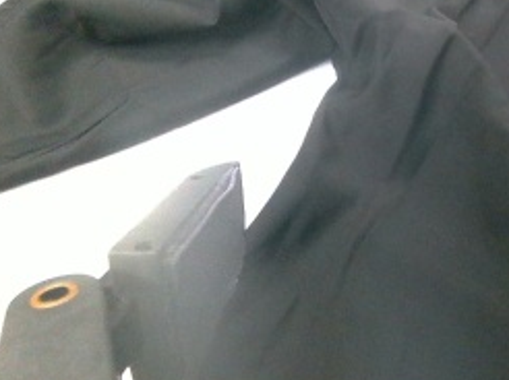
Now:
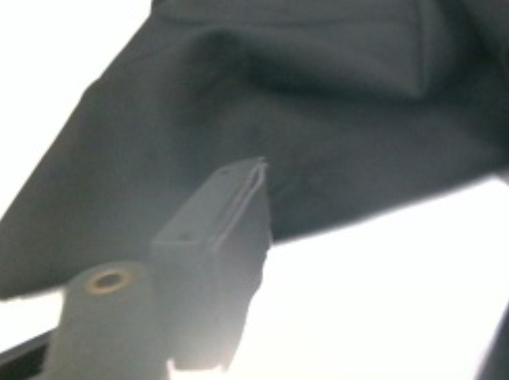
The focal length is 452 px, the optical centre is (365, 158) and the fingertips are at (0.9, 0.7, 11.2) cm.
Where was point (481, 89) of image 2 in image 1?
[280, 19]
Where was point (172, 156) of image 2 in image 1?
[28, 102]
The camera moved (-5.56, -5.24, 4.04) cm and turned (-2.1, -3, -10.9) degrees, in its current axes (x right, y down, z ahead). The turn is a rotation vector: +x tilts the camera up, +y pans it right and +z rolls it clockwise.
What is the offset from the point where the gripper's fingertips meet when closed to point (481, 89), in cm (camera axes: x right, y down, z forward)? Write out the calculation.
Same point in image 1: (280, 19)
Lens distortion: small
Corrected for the turn = (280, 19) rotated by (2.1, 3, 10.9) degrees = (333, -10)
Disparity in x = 333 - 481 = -148 px
Pixels from centre = 333 - 365 = -32 px
Depth = (focal length * move right - pixels from centre * move ahead) / disparity = (452 * (-5.56) - (-32) * 4.04) / (-148) = (-2513.12 - (-129.28)) / (-148) = -2383.84 / (-148) = 16.1 cm
Right of the camera = (x - centre x) * depth / focal length = (481 - 365) * 16.1 / 452 = 4.1 cm
Down from the camera = (y - centre y) * depth / focal length = (89 - 158) * 16.1 / 452 = -2.5 cm
From the fingertips = (right, down, depth) - fingertips = (4.1, -2.5, 16.1) - (0.9, 0.7, 11.2) = (3.2, -3.2, 4.9) cm
If I closed now, would that point be between the fingertips? no
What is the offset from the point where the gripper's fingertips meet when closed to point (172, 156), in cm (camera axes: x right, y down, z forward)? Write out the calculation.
Same point in image 1: (28, 102)
Lens distortion: small
Corrected for the turn = (28, 102) rotated by (2.1, 3, 10.9) degrees = (78, 29)
Disparity in y = 29 - 156 = -127 px
Pixels from centre = 29 - 158 = -129 px
Depth = (focal length * move down - pixels from centre * move ahead) / disparity = (452 * (-5.24) - (-129) * 4.04) / (-127) = (-2368.48 - (-521.16)) / (-127) = -1847.32 / (-127) = 14.5 cm
Right of the camera = (x - centre x) * depth / focal length = (172 - 365) * 14.5 / 452 = -6.2 cm
Down from the camera = (y - centre y) * depth / focal length = (156 - 158) * 14.5 / 452 = -0.1 cm
From the fingertips = (right, down, depth) - fingertips = (-6.2, -0.1, 14.5) - (0.9, 0.7, 11.2) = (-7.1, -0.8, 3.3) cm
If I closed now, would that point be between the fingertips? no
